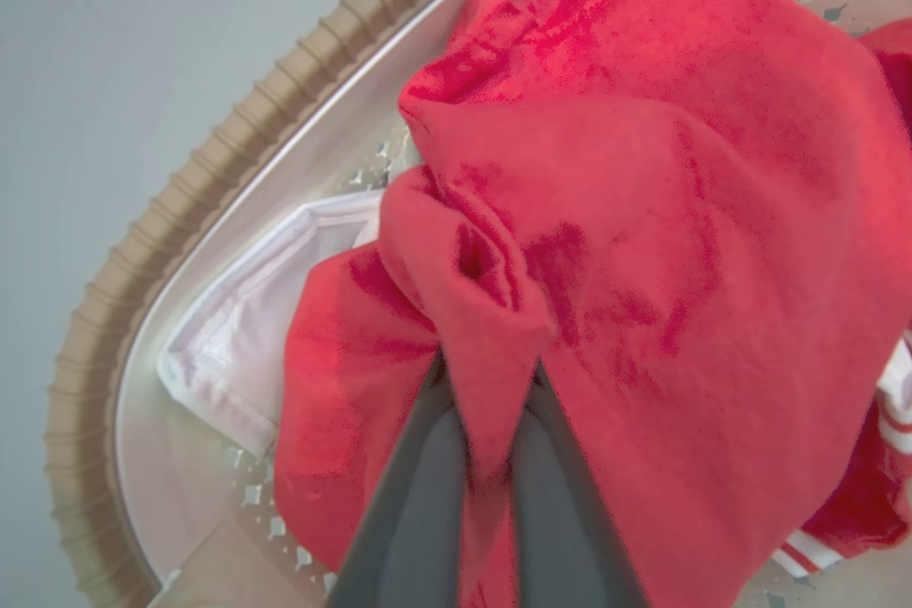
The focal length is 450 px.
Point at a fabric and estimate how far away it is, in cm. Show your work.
Position in the image: (222, 352)
Edge pixels: (205, 420), (306, 204)
Size in pixels = √((306 - 205)² + (420 - 204)²) = 238 px
Physical size ≈ 6.7 cm
Distance from the camera = focal length · physical size / size in pixels = 450 · 6.7 / 238 = 12.7 cm
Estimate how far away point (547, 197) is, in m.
0.105
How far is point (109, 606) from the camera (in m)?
0.091
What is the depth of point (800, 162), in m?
0.117
